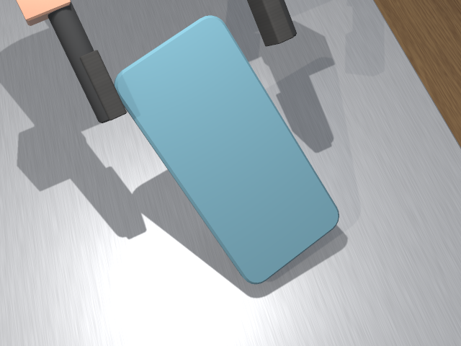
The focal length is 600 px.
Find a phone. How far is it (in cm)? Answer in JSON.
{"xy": [227, 148], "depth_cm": 34.3}
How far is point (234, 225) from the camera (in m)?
0.350
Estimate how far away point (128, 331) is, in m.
0.358
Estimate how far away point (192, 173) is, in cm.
33.9
